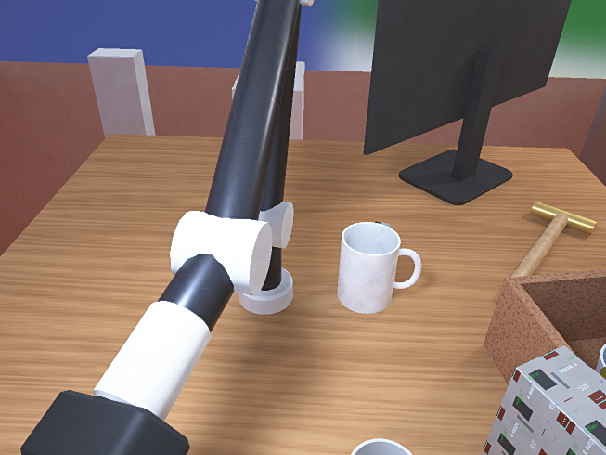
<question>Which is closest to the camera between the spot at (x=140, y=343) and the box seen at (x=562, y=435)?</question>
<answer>The spot at (x=140, y=343), it seems.</answer>
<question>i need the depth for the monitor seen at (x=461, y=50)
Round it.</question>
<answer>Somewhere near 0.89 m.</answer>
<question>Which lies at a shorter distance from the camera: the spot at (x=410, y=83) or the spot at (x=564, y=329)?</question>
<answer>The spot at (x=564, y=329), I think.</answer>
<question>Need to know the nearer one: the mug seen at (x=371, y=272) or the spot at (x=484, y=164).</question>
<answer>Closer: the mug seen at (x=371, y=272)</answer>
